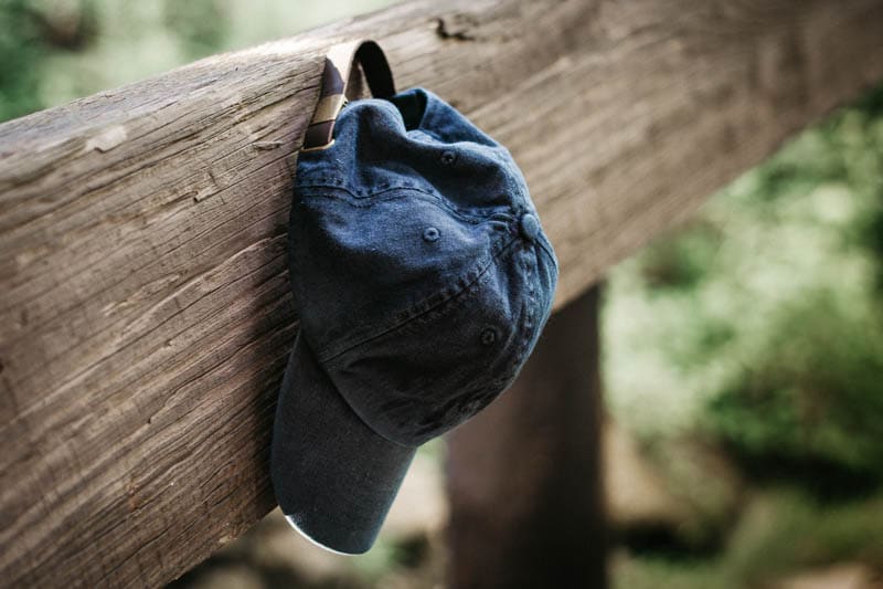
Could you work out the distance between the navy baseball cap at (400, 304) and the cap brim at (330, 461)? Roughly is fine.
about 10 centimetres
